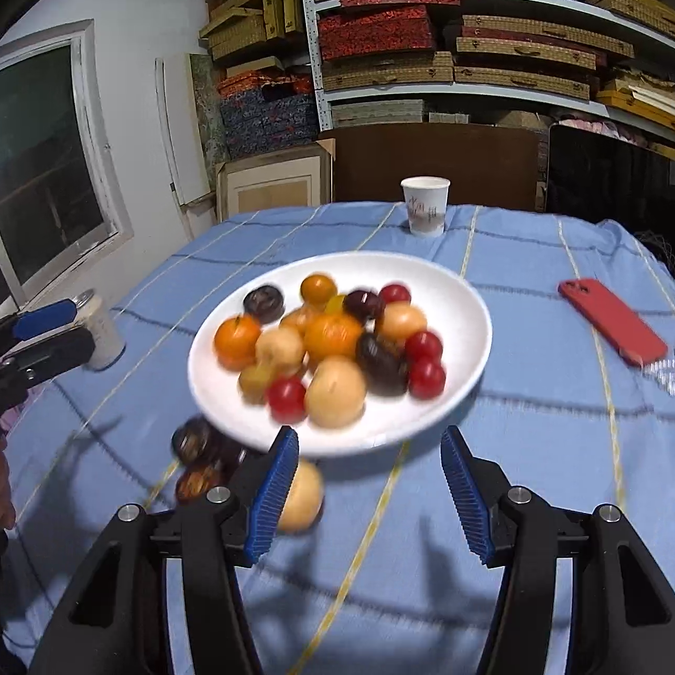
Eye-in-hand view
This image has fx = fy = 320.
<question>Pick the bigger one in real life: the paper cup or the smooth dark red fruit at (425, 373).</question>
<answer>paper cup</answer>
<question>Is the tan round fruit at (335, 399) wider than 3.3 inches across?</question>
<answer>no</answer>
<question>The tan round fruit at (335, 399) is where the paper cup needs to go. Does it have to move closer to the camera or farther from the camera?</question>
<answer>closer</answer>
